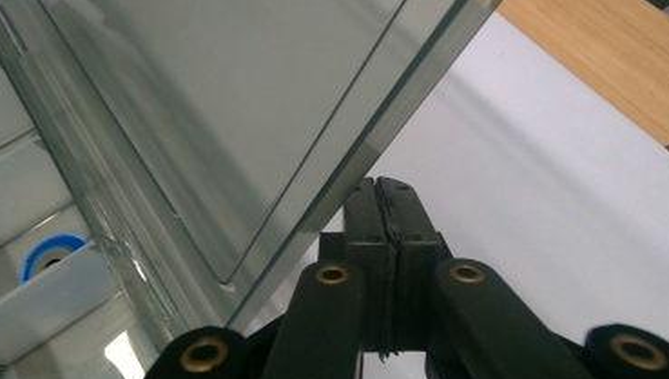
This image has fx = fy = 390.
Which is nearer to us in this shot, the point at (450, 204) or the point at (577, 35)? Answer in a sentence. The closer one is the point at (450, 204).
How far off is the point at (48, 184) from whoever took this picture? Answer in a sentence. The depth is 6 inches.
distance from camera to the point at (454, 147)? Tell me briefly. Somewhere near 7 inches.
